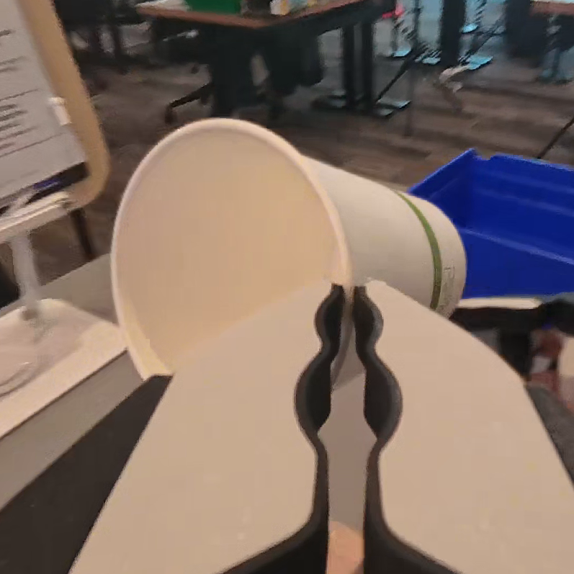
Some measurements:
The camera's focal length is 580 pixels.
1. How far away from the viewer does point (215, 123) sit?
0.156 m.
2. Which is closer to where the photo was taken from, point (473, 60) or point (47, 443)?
Point (47, 443).
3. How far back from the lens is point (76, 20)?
4.267 m.
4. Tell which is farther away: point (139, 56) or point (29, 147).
Point (139, 56).
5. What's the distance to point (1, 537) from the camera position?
0.071 m.
